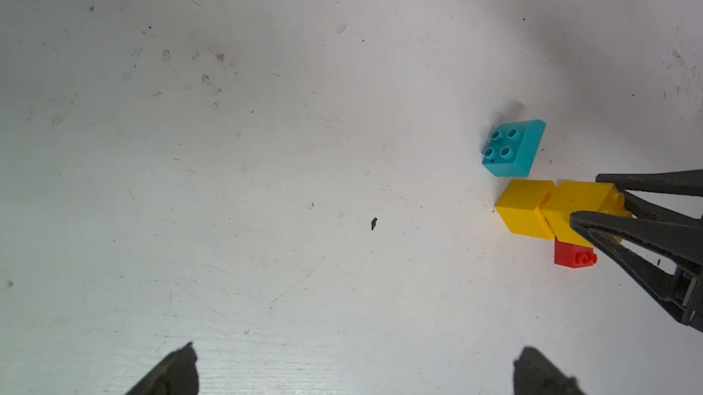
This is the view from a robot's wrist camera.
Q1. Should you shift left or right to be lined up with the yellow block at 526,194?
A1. right

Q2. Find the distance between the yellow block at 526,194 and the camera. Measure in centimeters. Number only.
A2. 30.0

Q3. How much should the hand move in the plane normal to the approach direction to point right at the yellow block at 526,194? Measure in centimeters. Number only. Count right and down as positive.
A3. (14.0, 7.0)

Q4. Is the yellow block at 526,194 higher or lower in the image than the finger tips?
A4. higher

